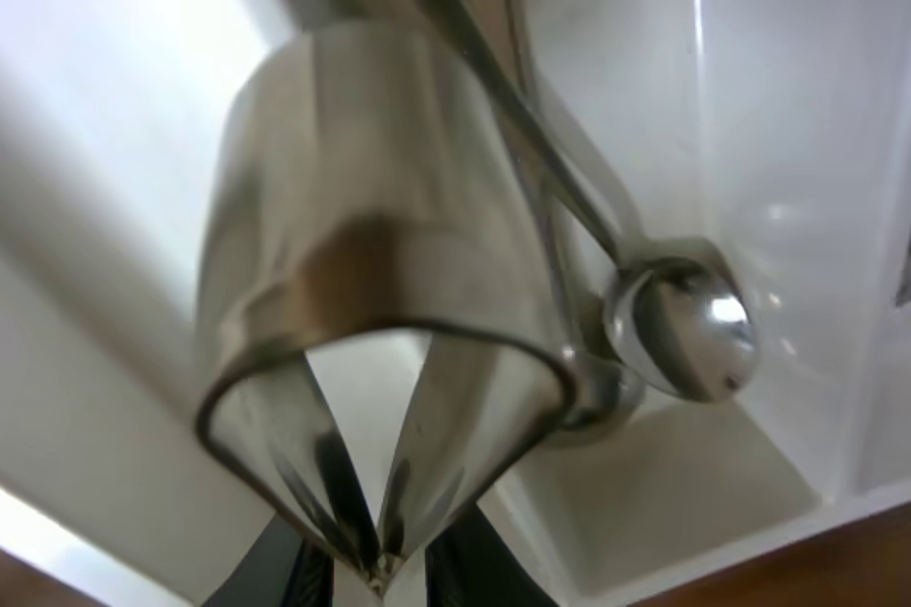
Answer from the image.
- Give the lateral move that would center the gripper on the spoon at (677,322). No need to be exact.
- 0.09 m to the right.
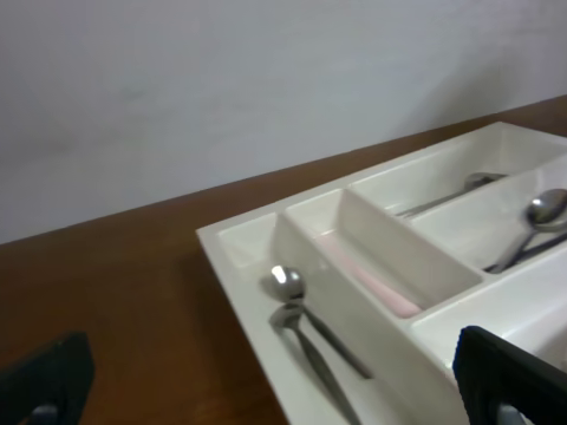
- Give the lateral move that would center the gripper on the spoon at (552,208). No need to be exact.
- 0.28 m to the right.
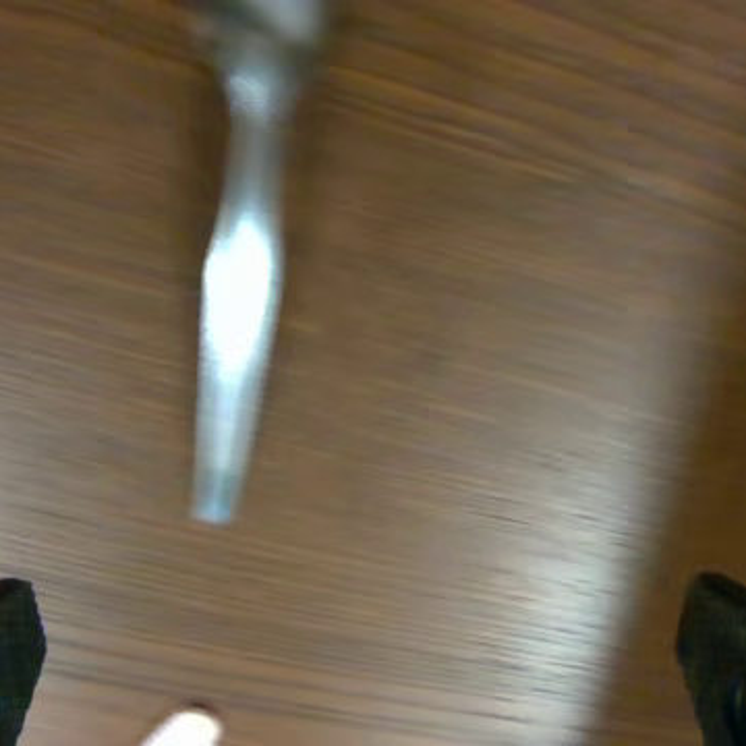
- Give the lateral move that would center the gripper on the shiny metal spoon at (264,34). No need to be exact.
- 0.02 m to the left.
